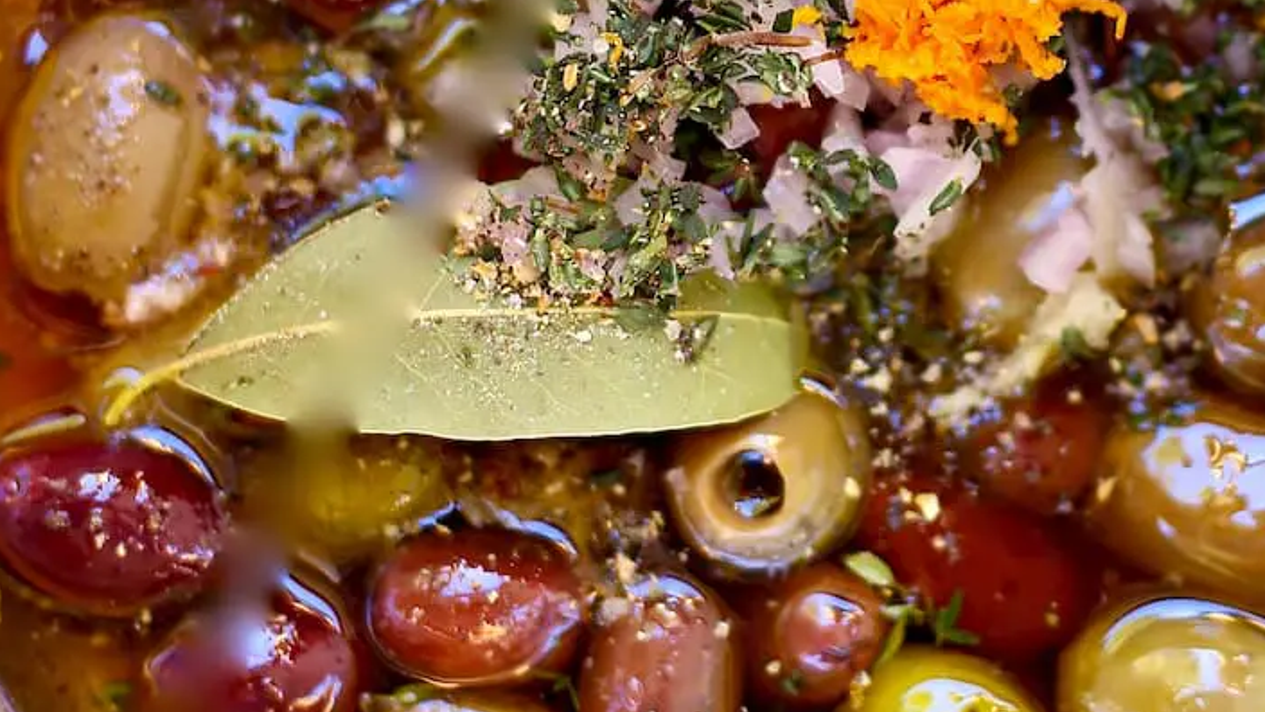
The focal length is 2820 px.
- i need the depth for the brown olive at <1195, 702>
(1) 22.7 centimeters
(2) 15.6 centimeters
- (1)
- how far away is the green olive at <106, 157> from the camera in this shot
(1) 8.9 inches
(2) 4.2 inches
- (1)
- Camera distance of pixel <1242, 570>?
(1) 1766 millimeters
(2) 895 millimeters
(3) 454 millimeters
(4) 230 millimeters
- (4)
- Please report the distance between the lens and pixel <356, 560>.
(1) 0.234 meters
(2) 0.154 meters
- (1)
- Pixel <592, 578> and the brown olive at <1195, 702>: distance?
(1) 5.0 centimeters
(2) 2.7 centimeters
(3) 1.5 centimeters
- (1)
